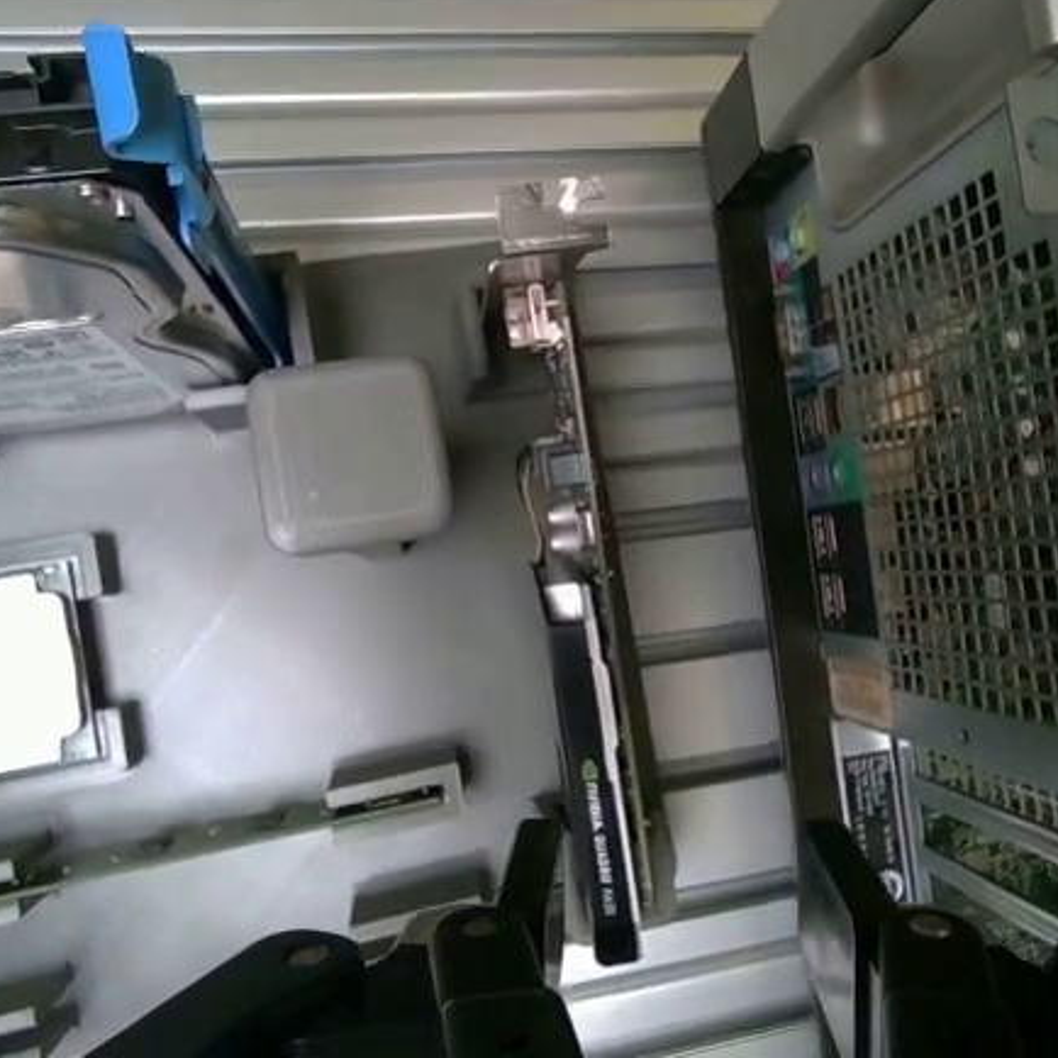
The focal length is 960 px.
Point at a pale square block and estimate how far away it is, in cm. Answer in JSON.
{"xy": [344, 452], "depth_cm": 14.8}
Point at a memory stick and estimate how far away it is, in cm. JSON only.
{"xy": [147, 837], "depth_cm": 26.2}
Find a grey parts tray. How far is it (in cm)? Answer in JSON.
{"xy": [320, 671], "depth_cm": 27.6}
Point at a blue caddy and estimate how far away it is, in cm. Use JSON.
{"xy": [140, 108], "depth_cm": 12.6}
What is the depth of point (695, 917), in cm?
29.6
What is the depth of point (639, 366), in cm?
30.7
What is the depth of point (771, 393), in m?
0.293
